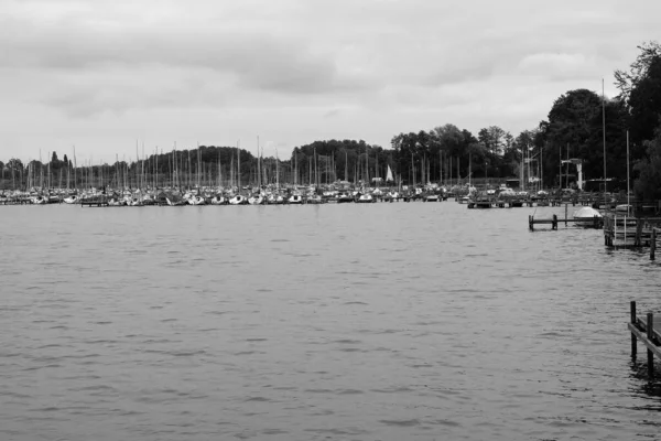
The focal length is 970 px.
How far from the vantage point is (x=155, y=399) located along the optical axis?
25.7 metres

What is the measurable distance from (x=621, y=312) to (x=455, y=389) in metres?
14.9

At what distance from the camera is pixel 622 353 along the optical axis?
98.4 feet

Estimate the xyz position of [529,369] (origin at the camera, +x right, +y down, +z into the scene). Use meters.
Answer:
(5.75, 4.32, 28.16)

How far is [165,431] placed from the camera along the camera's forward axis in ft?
74.5

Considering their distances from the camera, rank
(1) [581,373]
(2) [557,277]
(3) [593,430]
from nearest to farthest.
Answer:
(3) [593,430] → (1) [581,373] → (2) [557,277]

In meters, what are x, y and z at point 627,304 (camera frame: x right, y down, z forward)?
(12.36, 3.51, 40.53)

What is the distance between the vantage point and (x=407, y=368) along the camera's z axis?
28594 millimetres

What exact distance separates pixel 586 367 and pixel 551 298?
52.5 ft

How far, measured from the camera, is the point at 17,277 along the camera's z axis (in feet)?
195

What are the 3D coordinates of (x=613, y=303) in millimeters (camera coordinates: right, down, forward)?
(12024, 3539, 41438)

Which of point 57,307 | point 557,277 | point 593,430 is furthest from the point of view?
point 557,277

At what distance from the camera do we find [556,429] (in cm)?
2225

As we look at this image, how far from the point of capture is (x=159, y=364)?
30094 mm

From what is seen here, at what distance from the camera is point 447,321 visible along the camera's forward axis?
122ft

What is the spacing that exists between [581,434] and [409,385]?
19.4 ft

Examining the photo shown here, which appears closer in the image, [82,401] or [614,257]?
[82,401]

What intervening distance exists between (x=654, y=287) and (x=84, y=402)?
30.2m

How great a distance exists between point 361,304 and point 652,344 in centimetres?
1915

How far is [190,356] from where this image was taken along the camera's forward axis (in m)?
31.1

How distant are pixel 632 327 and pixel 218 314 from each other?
18.4 meters

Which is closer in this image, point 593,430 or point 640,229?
point 593,430

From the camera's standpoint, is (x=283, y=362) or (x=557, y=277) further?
(x=557, y=277)
